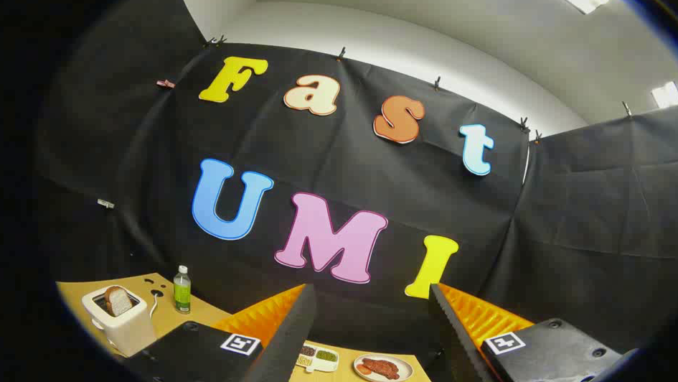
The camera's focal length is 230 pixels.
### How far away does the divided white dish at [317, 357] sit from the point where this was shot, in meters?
Approx. 0.555 meters.

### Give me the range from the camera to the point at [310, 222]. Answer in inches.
Approx. 31.8 inches.

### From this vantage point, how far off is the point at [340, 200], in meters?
Approx. 0.827 meters.

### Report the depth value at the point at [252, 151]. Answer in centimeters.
Approx. 86.1 centimeters.

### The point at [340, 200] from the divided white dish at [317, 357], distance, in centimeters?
Approx. 62.2 centimeters.

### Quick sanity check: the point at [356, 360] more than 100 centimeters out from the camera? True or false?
False.

